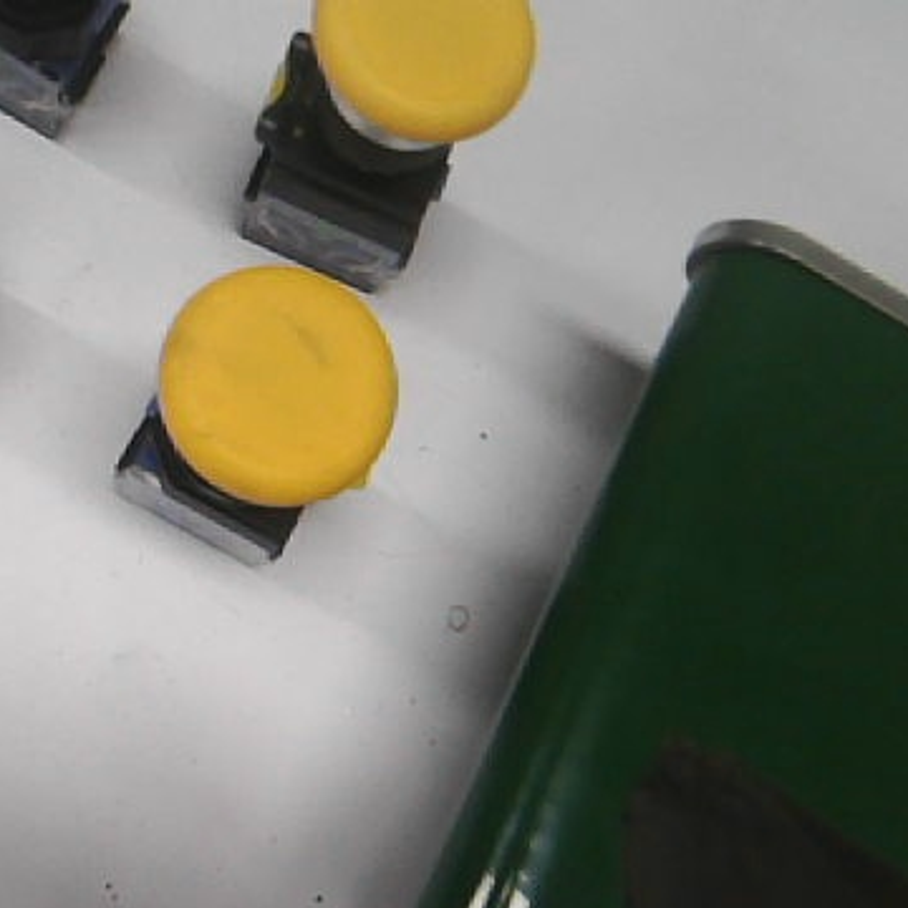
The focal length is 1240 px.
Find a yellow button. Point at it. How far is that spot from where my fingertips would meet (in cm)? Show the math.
Where the fingertips would meet: pixel (276, 907), depth: about 11.6 cm
Yellow button: pixel (273, 359), depth: about 19.5 cm
Ahead = object depth - fingertip depth = 19.5 - 11.6 = 7.9 cm
Right of the fingertips: about -0.1 cm
Down from the fingertips: about -6.4 cm
Distance = sqrt(ahead^2 + right^2 + down^2) = sqrt(7.9^2 + (-0.1)^2 + (-6.4)^2) = 10.2 cm
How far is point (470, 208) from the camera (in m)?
0.290
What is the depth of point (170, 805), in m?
0.255
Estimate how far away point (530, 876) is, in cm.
19.4
